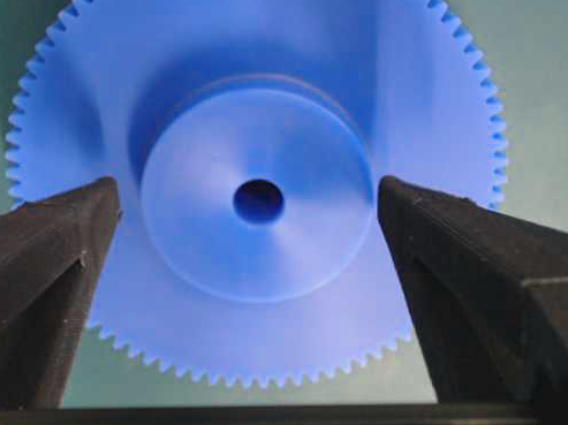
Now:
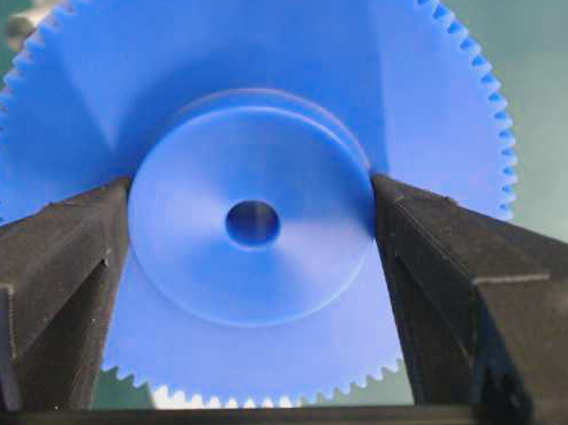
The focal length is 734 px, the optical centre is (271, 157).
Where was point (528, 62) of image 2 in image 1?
out of view
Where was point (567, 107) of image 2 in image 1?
out of view
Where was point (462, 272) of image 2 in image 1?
on the gripper
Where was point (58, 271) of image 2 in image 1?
on the gripper
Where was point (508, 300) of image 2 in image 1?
on the gripper
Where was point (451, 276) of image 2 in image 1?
on the gripper
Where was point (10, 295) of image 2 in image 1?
on the gripper
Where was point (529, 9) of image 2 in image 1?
out of view
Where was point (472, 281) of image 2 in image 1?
on the gripper
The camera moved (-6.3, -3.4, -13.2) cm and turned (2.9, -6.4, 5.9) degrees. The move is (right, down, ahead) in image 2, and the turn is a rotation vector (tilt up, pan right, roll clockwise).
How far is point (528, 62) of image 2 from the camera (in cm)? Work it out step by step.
In image 1: out of view, so can't triangulate
Depth ≈ 30.1 cm
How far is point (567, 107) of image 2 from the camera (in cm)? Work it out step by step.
In image 1: out of view, so can't triangulate
Depth ≈ 30.6 cm
